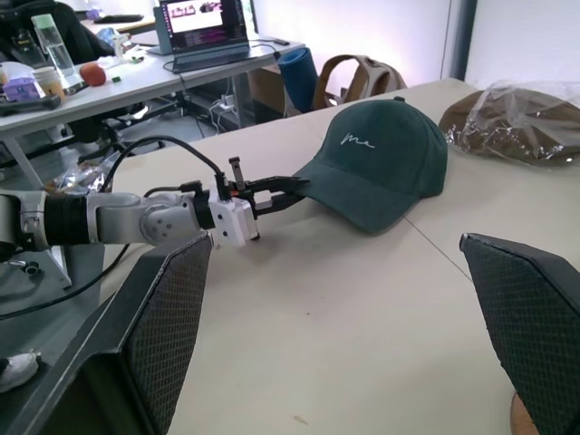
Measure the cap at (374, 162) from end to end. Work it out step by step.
Physical size ≈ 16.8 cm
Edge pixels: (328, 131), (425, 197)
Size in the image = √((425 - 328)² + (197 - 131)²) = 117 px
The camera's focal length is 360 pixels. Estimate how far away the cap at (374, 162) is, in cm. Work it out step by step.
Distance = focal length × physical size / size in the image = 360 × 16.8 / 117 = 51.7 cm
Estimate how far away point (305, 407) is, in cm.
30.0
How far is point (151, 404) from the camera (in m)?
0.064
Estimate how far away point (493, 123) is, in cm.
56.1
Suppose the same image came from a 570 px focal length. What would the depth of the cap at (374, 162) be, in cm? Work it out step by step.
Distance = focal length × physical size / size in the image = 570 × 16.8 / 117 = 81.8 cm
